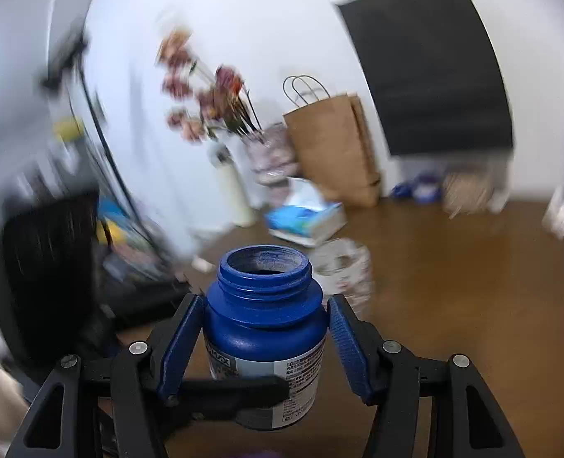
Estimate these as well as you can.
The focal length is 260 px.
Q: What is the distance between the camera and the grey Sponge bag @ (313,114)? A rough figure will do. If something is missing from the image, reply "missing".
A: missing
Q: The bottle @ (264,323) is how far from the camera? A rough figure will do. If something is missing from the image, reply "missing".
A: roughly 4 inches
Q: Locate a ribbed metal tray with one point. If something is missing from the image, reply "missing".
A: missing
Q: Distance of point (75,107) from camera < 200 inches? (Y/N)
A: Y
